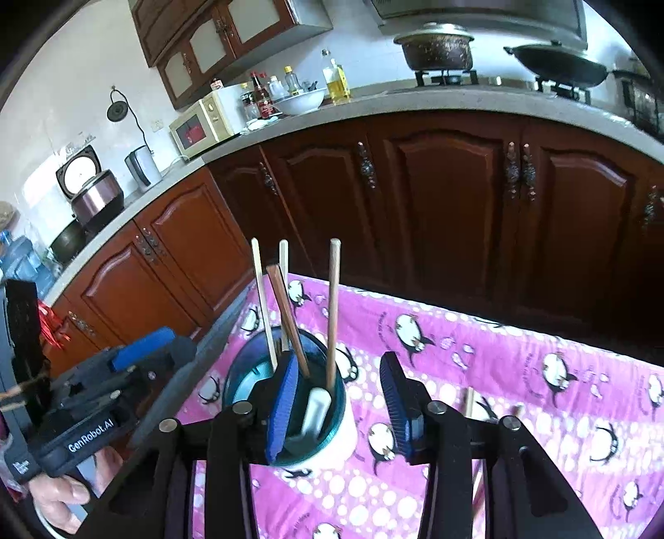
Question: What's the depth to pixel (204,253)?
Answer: 42.7 inches

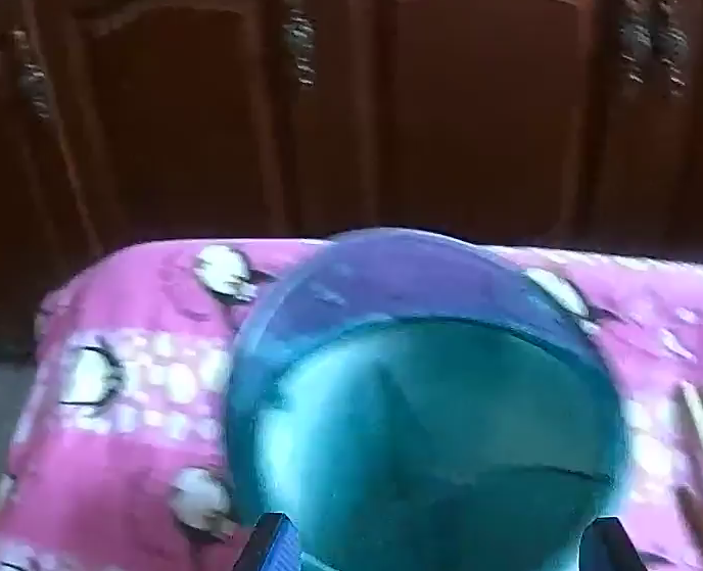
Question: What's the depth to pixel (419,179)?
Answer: 30.9 inches

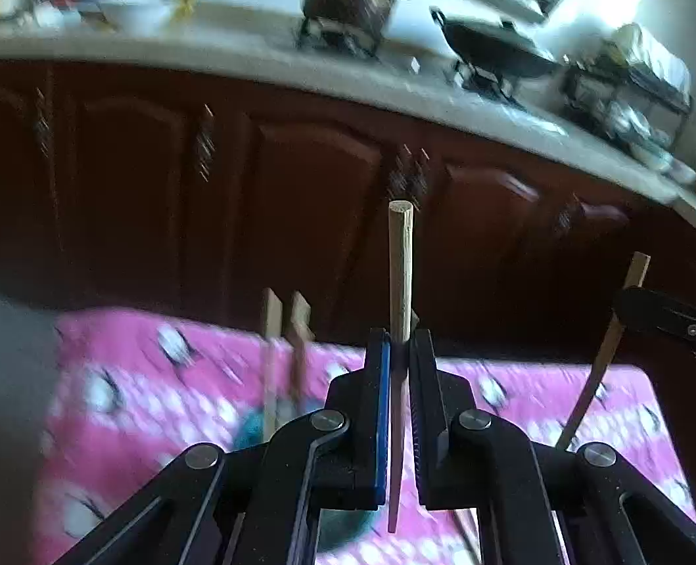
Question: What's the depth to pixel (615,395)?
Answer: 20.4 inches

